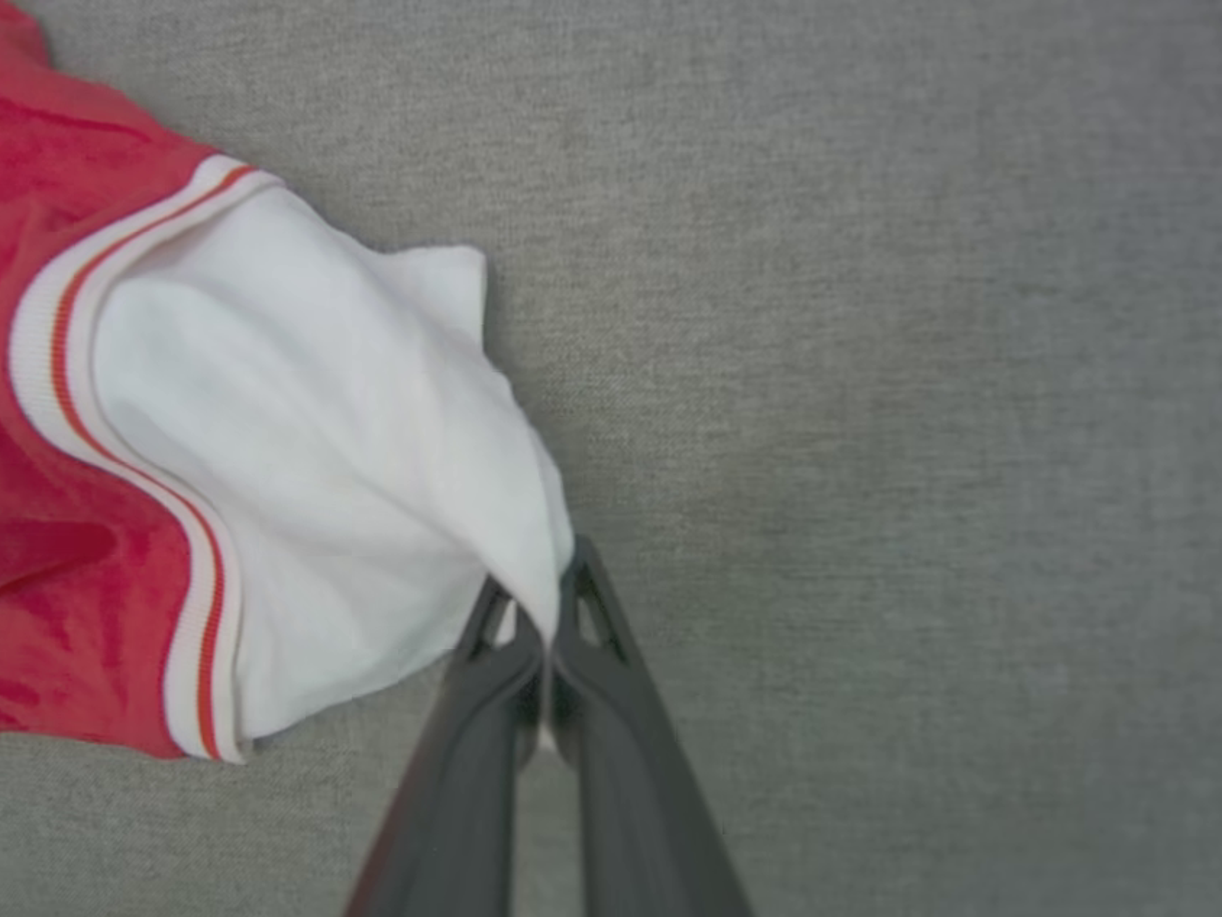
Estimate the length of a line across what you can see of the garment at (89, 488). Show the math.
Actual span ≈ 15.3 cm
Edge pixels: (89, 84), (89, 739)
Span in the image = 739 - 84 = 655 px
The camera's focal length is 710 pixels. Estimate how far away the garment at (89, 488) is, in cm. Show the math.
Distance = focal length · actual span / span in the image = 710 · 15.3 / 655 = 16.6 cm
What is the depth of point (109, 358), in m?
0.11
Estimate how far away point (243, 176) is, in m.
0.14
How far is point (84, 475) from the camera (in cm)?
13.8
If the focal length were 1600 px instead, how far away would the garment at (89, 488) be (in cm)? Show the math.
Distance = focal length · actual span / span in the image = 1600 · 15.3 / 655 = 37.4 cm
